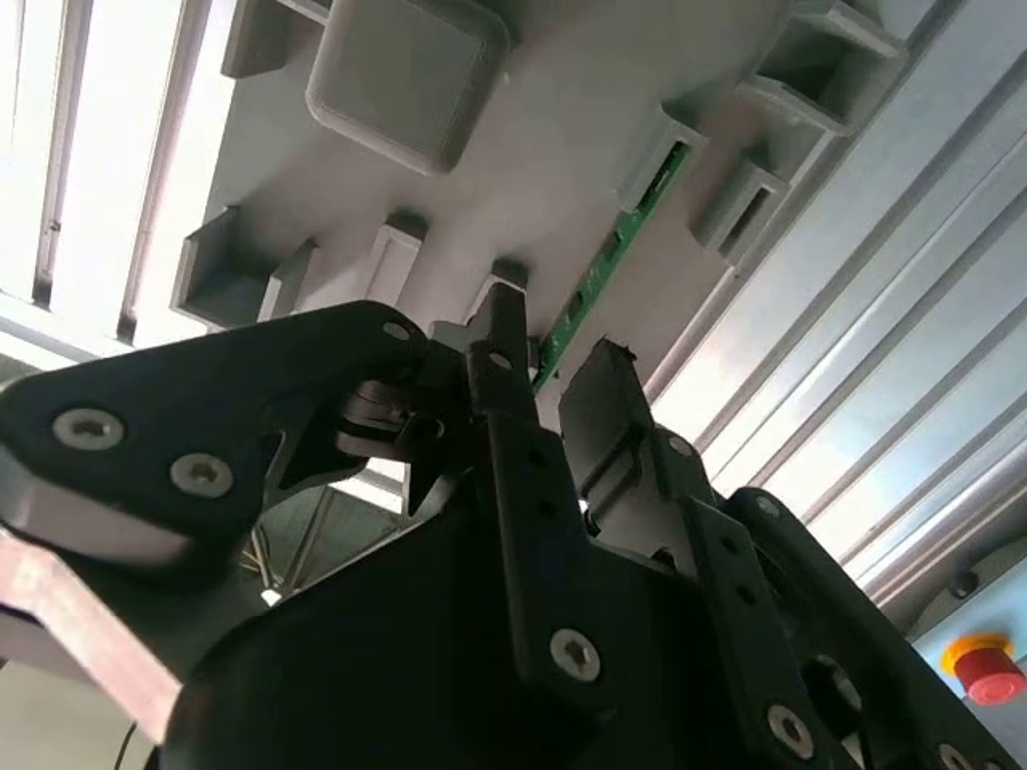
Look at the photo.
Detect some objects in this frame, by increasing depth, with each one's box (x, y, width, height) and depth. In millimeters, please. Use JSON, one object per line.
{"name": "gray plastic box", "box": [306, 0, 204, 175], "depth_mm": 109}
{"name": "green circuit board", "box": [533, 141, 157, 252], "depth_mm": 248}
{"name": "red emergency stop button", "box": [942, 634, 85, 72], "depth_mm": 324}

